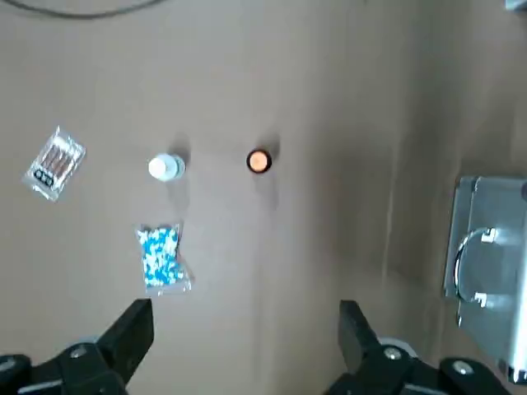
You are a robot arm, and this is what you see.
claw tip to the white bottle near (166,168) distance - 43.0 centimeters
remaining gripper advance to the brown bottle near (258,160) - 38.7 centimeters
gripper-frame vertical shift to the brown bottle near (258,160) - 7.1 centimeters up
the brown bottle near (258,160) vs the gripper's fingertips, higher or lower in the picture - higher
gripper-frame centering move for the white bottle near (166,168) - 16.5 centimeters left / 5.8 centimeters up
